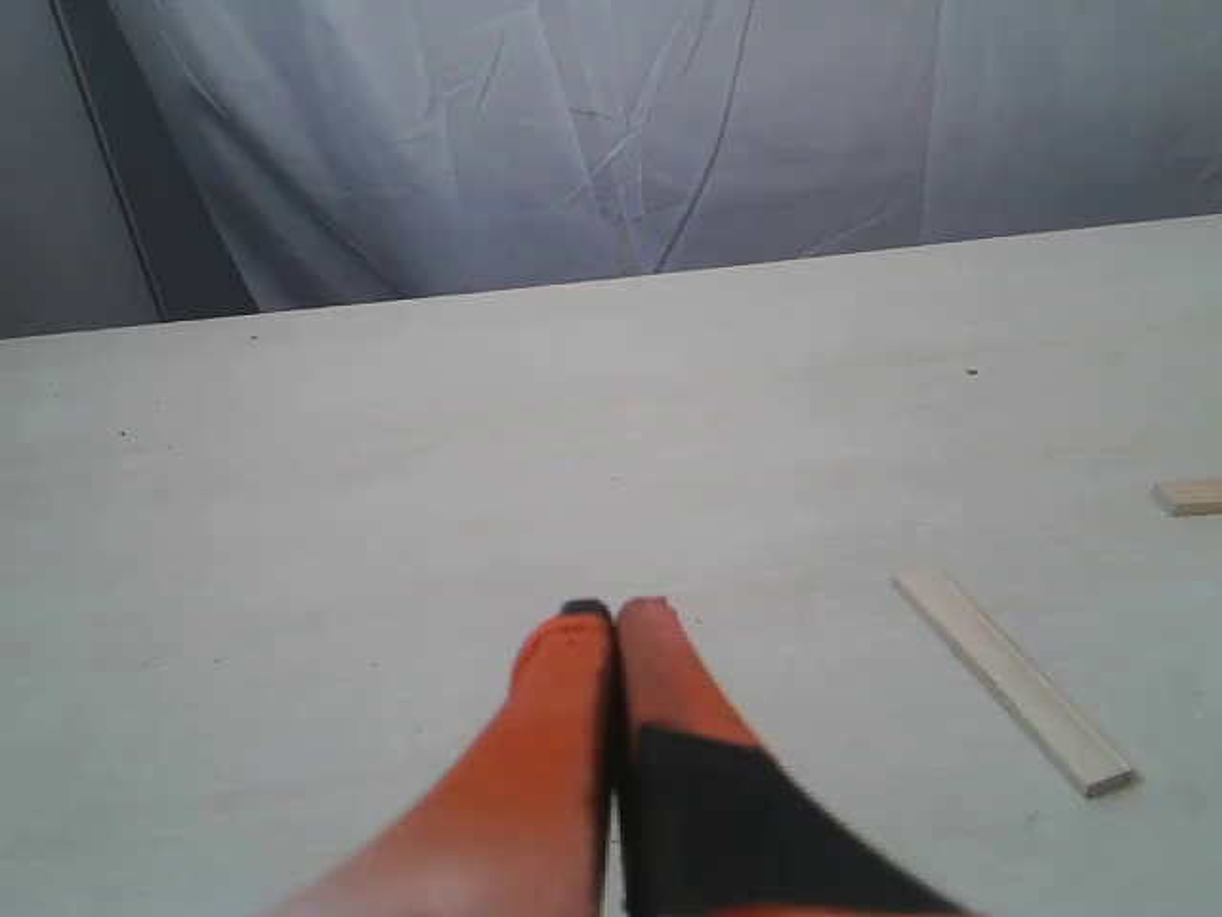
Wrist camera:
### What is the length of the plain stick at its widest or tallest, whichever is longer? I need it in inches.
About 4.4 inches, I think.

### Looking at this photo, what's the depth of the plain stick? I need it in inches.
That's 13.5 inches.

